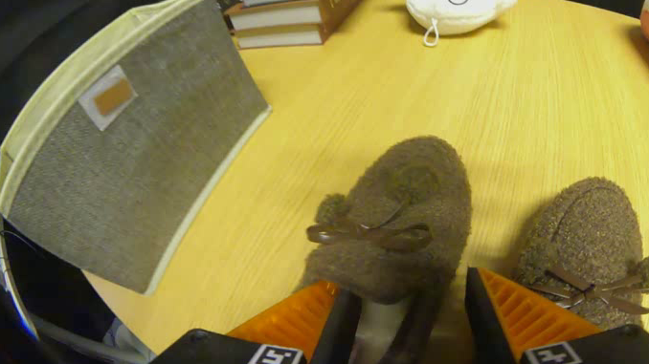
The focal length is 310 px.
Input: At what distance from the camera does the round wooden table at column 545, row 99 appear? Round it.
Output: Approximately 25cm
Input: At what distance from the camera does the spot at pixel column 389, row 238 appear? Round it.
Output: Approximately 15cm
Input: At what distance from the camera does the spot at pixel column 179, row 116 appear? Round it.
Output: Approximately 25cm
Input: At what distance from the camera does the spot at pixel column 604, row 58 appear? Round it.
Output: Approximately 25cm
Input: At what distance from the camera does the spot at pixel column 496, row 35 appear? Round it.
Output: Approximately 33cm
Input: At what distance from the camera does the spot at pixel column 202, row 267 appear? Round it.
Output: Approximately 26cm
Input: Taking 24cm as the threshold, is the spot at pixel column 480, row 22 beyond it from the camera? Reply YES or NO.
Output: YES
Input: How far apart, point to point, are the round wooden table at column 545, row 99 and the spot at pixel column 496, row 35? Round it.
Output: Approximately 16cm
